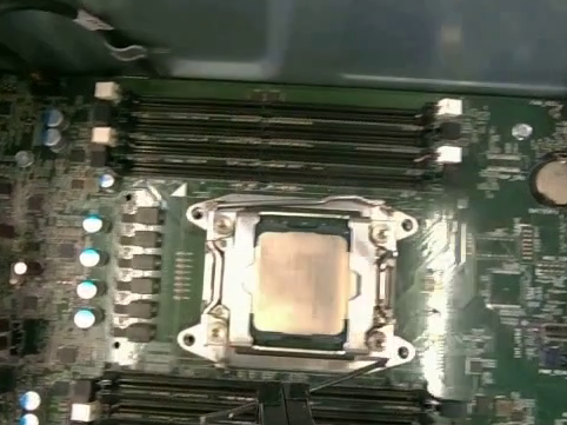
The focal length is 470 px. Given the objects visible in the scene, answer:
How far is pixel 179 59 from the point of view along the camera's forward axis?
209mm

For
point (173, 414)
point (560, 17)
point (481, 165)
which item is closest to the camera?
point (560, 17)

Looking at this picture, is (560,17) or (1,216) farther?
(1,216)

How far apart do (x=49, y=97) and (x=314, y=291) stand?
0.151 m

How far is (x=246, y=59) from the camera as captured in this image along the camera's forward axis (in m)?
0.207

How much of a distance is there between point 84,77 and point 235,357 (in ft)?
0.480

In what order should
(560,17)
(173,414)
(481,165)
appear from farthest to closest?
(481,165) > (173,414) > (560,17)

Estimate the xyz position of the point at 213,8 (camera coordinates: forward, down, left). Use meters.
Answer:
(0.165, -0.072, 0.025)

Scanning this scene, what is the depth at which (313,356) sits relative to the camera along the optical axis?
202 millimetres

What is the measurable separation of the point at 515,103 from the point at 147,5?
0.168 meters

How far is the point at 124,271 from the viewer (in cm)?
20.3

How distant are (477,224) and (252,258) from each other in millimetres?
103

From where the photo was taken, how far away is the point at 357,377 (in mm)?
203

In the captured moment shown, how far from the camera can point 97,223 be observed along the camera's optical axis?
0.197 metres

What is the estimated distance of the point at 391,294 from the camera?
205 mm

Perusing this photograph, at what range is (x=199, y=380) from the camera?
0.649 ft

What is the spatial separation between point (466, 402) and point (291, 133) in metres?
0.141

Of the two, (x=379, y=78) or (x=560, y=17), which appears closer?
(x=560, y=17)

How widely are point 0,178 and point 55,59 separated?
6.0 centimetres

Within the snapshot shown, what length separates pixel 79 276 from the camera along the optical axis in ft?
0.664

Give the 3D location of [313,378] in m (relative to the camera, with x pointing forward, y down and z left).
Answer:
(0.202, 0.072, -0.013)

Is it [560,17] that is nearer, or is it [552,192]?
[560,17]

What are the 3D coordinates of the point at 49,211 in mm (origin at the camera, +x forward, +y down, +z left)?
(205, -1, 106)
